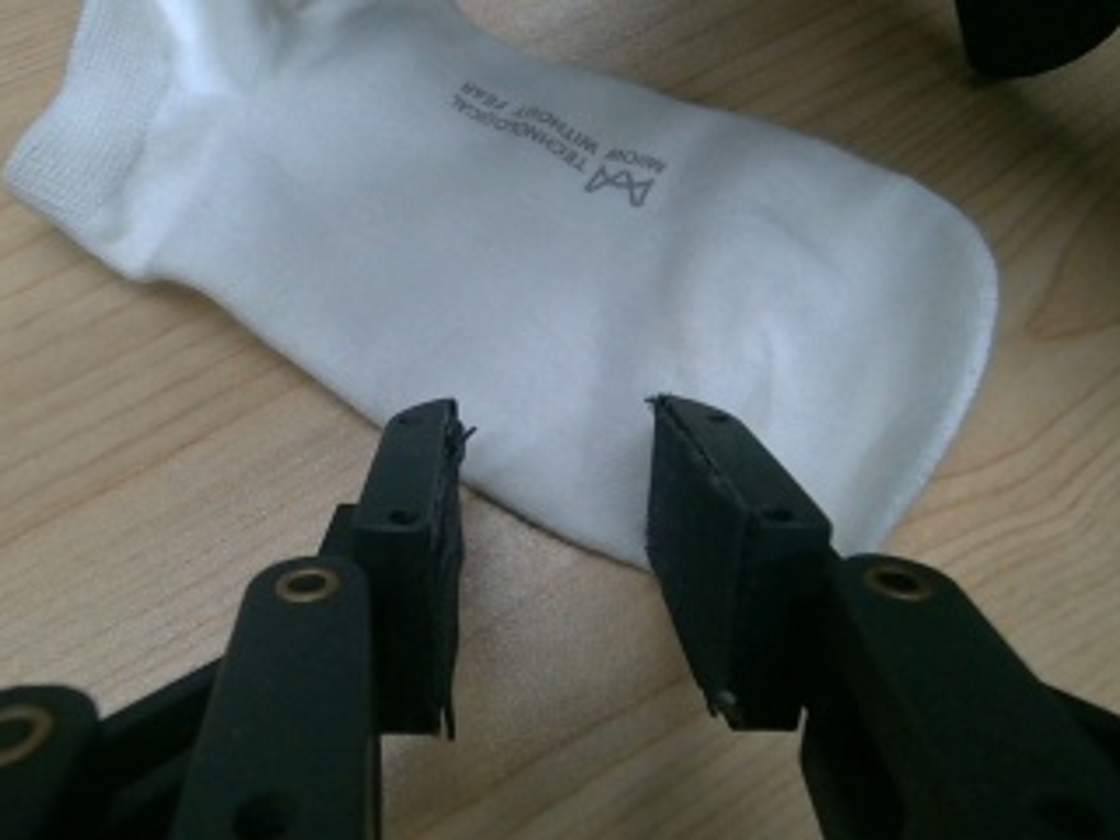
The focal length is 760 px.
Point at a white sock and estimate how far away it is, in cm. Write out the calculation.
Position in the image: (526, 239)
Opposite edges: (70, 68), (943, 448)
Size in pixels = √((943 - 70)² + (448 - 68)²) = 952 px
True size ≈ 16.1 cm
Depth = focal length × true size / size in pixels = 760 × 16.1 / 952 = 12.9 cm
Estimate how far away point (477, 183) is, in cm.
13.3
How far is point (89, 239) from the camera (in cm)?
13.0
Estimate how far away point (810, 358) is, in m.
0.120
